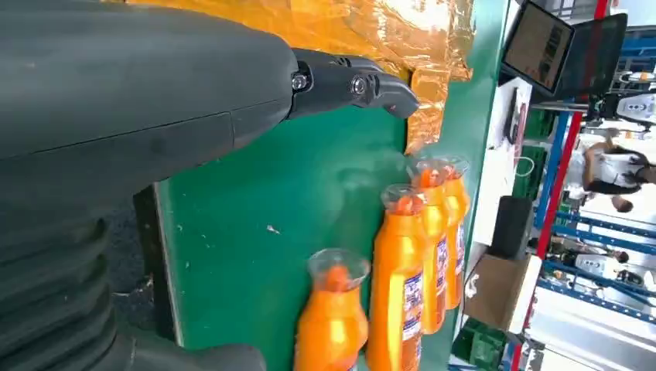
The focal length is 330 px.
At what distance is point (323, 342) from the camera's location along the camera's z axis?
0.34 meters

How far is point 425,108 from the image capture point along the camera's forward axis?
485 mm

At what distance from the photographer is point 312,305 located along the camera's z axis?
1.162 ft

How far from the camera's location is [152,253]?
0.774 ft

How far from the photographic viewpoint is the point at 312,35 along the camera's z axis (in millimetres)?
294

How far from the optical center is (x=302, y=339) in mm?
351

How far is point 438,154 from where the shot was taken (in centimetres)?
58.5

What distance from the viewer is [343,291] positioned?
34.9cm
